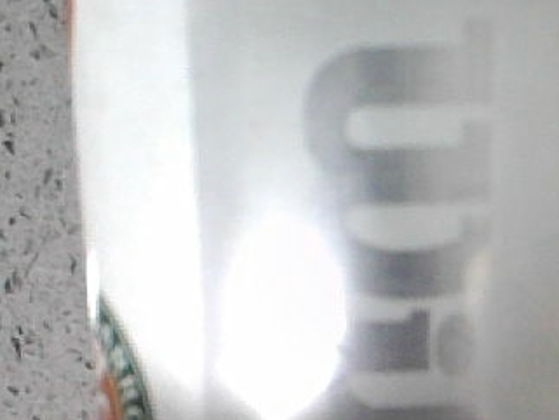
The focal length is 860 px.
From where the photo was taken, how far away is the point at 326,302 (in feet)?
0.256

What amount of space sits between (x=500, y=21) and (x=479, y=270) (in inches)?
0.84

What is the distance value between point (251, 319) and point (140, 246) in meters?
0.013

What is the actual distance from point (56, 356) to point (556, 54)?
0.130 m

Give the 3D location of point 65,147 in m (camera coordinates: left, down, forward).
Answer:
(0.040, -0.012, 0.168)

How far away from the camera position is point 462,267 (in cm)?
7.5

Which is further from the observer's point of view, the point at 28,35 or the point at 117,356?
the point at 28,35

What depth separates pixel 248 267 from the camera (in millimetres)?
79

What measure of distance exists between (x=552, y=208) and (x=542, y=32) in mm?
15

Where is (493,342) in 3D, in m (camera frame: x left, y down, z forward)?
(-0.019, 0.012, 0.076)

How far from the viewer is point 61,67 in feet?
0.546

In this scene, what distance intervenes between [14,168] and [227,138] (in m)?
0.105

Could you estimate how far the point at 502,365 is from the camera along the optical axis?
7.7 cm

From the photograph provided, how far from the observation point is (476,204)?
0.074m

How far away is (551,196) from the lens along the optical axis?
74 millimetres

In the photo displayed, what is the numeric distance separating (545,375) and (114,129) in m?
0.047

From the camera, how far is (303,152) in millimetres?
76

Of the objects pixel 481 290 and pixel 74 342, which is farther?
pixel 74 342

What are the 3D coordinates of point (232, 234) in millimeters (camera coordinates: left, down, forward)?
(4, 2, 79)

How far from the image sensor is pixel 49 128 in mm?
169

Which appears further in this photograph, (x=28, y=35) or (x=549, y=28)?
(x=28, y=35)
